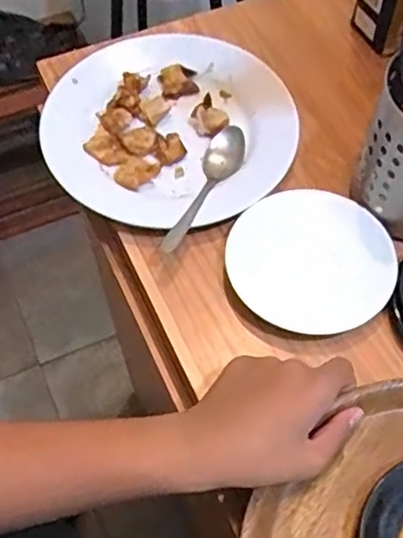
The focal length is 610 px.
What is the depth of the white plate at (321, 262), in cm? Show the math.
Endpoints: (225, 262), (397, 262)
True size ≈ 15.2 cm
Size in pixels = 397 − 225 = 172 px
Depth = focal length × true size ÷ size in pixels = 610 × 15.2 ÷ 172 = 53.9 cm
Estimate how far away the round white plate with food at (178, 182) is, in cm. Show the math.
Endpoints: (38, 130), (299, 130)
True size ≈ 26.0 cm
Size in pixels = 299 − 38 = 261 px
Depth = focal length × true size ÷ size in pixels = 610 × 26.0 ÷ 261 = 60.8 cm
